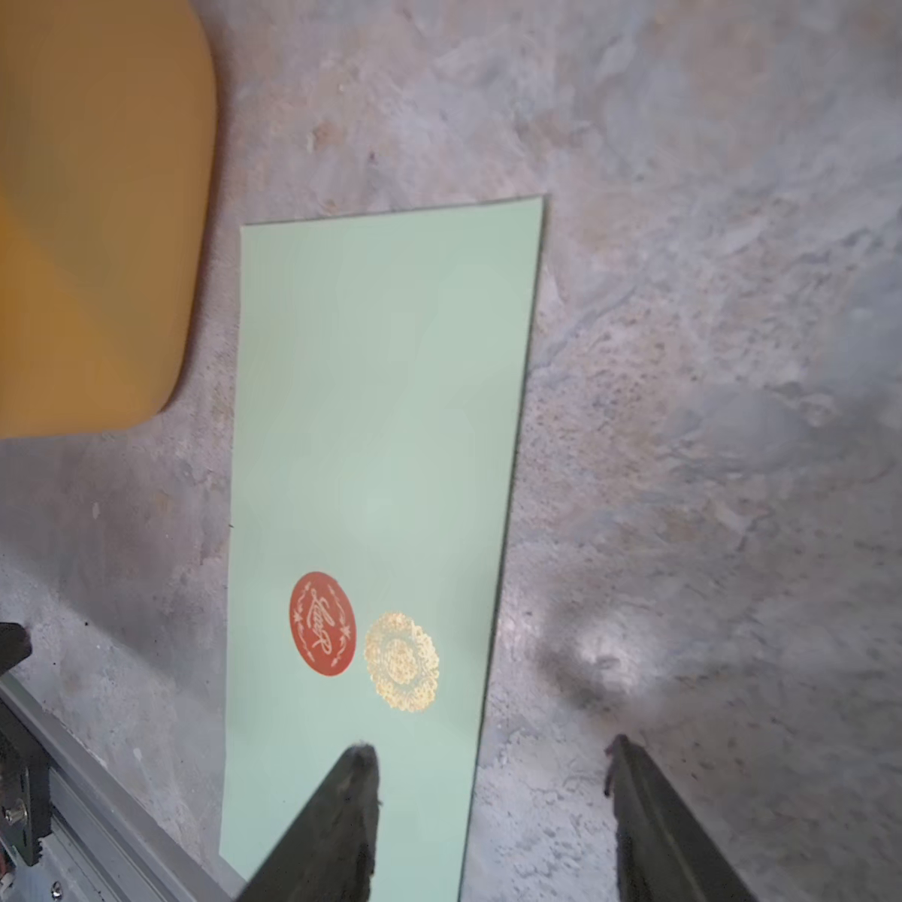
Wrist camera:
(1) Which sideways direction, as seen in the image, moves the gripper toward the red seal?
Solution: Left.
(2) Relative to the light green envelope, tell me if the yellow storage box at x=7, y=249 is right or left in the image.
Solution: Left.
(3) in the photo, does the light green envelope have to go down or up to get to the red seal?
Solution: Down.
(4) Is advancing the gripper 10 cm too little to take its fingertips up to the red seal?
Solution: No.
(5) In image coordinates, must the red seal move up or down to reach the yellow storage box at x=7, y=249?
Solution: Up.
